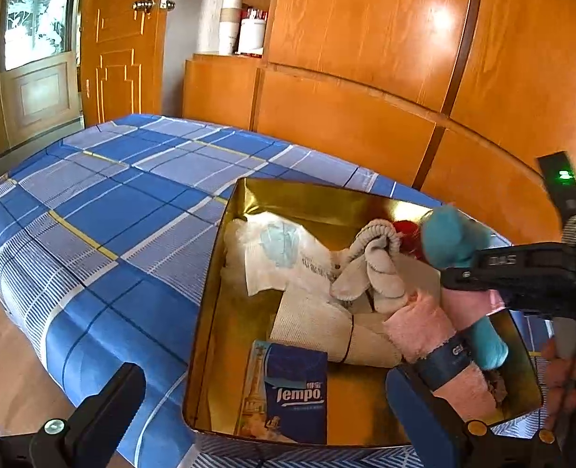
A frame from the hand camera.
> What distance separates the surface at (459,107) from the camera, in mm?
The surface at (459,107) sits about 436 mm away.
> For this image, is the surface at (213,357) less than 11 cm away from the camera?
Nope.
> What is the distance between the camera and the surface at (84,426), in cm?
It's roughly 5.2 cm from the lens.
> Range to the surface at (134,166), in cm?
It's roughly 42.2 cm from the lens.
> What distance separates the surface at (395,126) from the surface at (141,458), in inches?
Roughly 24.2 in in a straight line.
